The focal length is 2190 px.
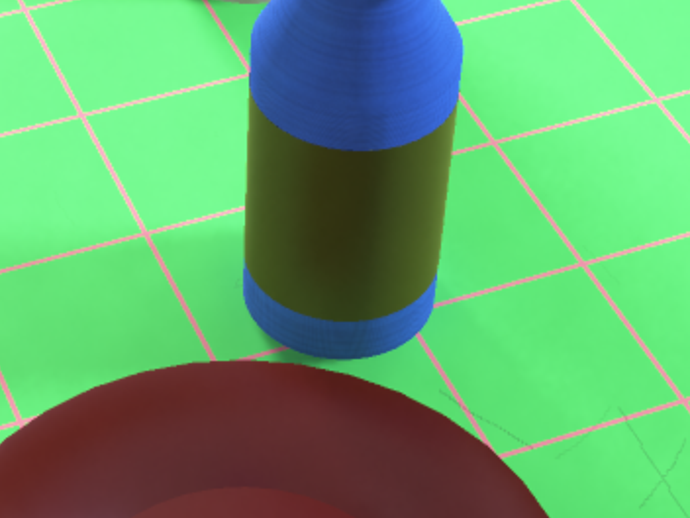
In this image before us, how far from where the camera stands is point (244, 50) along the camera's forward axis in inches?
27.35

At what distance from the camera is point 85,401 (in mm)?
565

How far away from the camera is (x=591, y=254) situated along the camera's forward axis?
63.6 centimetres

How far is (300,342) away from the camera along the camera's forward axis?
1.963ft

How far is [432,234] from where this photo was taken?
1.918 feet

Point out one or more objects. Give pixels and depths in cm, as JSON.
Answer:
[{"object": "bottle", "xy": [349, 132], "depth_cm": 54.3}]

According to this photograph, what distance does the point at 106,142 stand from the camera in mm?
659

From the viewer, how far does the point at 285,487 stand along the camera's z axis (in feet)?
1.84

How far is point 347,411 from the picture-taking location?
22.43 inches
